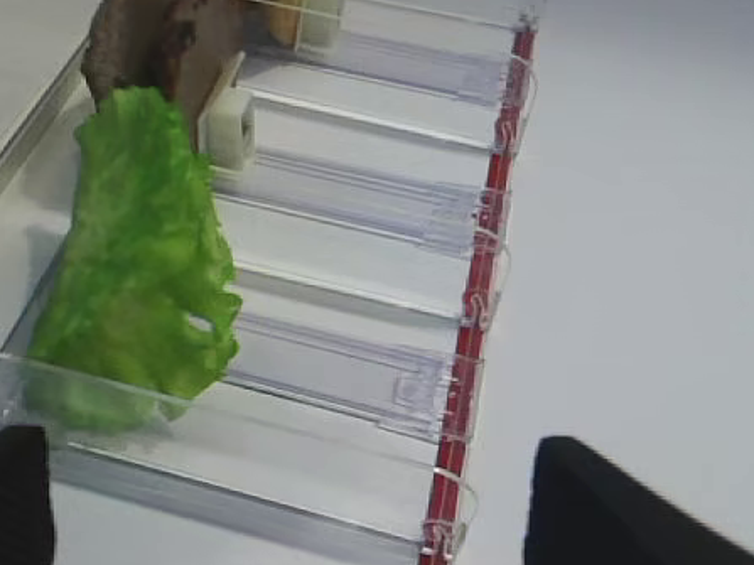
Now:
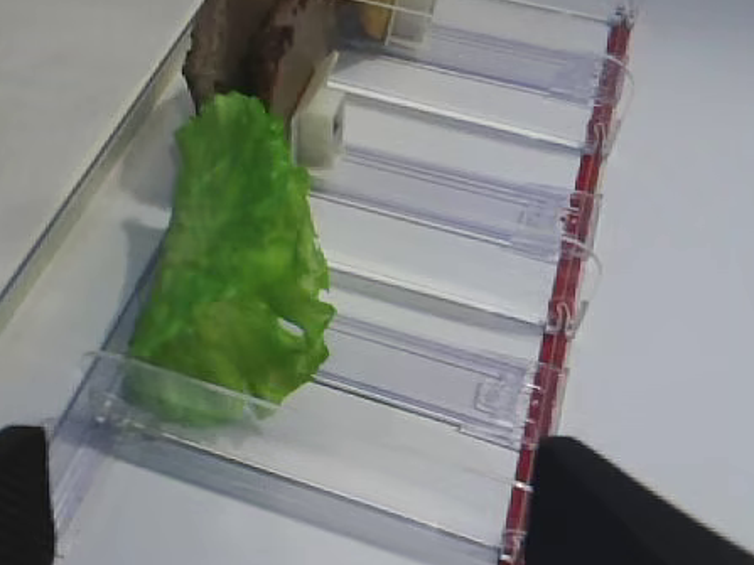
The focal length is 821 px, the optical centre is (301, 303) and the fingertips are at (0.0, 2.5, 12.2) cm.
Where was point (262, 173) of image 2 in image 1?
[161, 162]
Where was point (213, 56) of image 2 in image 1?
[112, 53]
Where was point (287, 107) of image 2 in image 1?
[193, 105]
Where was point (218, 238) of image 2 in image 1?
[118, 232]
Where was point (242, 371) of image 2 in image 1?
[149, 371]
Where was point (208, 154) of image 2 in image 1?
[108, 149]
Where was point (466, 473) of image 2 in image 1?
[385, 468]
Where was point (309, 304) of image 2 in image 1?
[215, 296]
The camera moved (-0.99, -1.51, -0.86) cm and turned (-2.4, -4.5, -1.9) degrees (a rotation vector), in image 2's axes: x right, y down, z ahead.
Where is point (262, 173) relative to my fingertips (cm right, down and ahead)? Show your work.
Match in image 1: (161, 162)
Lens distortion: small
Corrected for the turn = (161, 162) rotated by (2.4, 4.5, 1.9) degrees = (231, 124)
Disparity in y = 124 - 173 = -49 px
Pixels from centre = 124 - 303 = -179 px
Depth = (focal length * move down - pixels from centre * move ahead) / disparity = (821 * (-1.51) - (-179) * (-0.86)) / (-49) = (-1239.71 - 153.94) / (-49) = -1393.65 / (-49) = 28.4 cm
Right of the camera = (x - centre x) * depth / focal length = (262 - 301) * 28.4 / 821 = -1.3 cm
Down from the camera = (y - centre y) * depth / focal length = (173 - 303) * 28.4 / 821 = -4.5 cm
From the fingertips = (right, down, depth) - fingertips = (-1.3, -4.5, 28.4) - (0.0, 2.5, 12.2) = (-1.3, -7.0, 16.2) cm
If I closed now, would that point be between the fingertips? no
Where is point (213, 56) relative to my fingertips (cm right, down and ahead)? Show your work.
Match in image 1: (112, 53)
Lens distortion: small
Corrected for the turn = (112, 53) rotated by (2.4, 4.5, 1.9) degrees = (186, 14)
Disparity in y = 14 - 56 = -42 px
Pixels from centre = 14 - 303 = -289 px
Depth = (focal length * move down - pixels from centre * move ahead) / disparity = (821 * (-1.51) - (-289) * (-0.86)) / (-42) = (-1239.71 - 248.54) / (-42) = -1488.25 / (-42) = 35.4 cm
Right of the camera = (x - centre x) * depth / focal length = (213 - 301) * 35.4 / 821 = -3.8 cm
Down from the camera = (y - centre y) * depth / focal length = (56 - 303) * 35.4 / 821 = -10.7 cm
From the fingertips = (right, down, depth) - fingertips = (-3.8, -10.7, 35.4) - (0.0, 2.5, 12.2) = (-3.8, -13.2, 23.2) cm
If I closed now, would that point be between the fingertips? no
